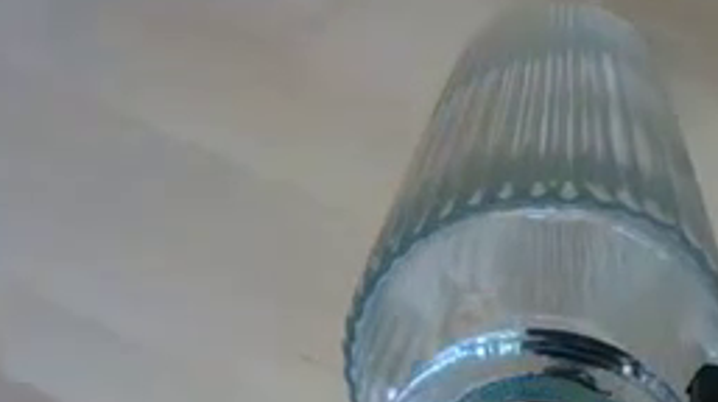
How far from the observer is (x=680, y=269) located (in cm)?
10.5

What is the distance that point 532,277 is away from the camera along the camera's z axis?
0.10 metres

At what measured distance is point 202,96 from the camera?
35.0 centimetres

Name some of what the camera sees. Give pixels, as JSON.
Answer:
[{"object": "clear ribbed vase", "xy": [546, 213]}]

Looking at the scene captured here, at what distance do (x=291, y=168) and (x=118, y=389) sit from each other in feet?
0.45

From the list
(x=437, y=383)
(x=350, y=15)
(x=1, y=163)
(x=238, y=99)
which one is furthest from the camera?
(x=1, y=163)

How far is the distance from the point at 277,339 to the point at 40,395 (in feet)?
0.41

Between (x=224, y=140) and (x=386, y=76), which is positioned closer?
(x=386, y=76)

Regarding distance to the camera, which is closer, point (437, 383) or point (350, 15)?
point (437, 383)

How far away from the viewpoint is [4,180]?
39.8 centimetres

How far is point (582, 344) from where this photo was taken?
95mm

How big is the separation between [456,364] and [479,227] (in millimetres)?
18

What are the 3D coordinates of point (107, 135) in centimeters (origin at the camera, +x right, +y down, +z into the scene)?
(-9.2, -2.4, 37.1)

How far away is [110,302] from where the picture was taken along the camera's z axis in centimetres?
39.7

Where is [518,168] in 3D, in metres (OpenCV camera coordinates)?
(0.021, -0.004, 0.119)

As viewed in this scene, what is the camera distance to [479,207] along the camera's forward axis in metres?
0.11

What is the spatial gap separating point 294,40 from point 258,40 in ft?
0.04

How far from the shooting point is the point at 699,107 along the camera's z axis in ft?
0.91
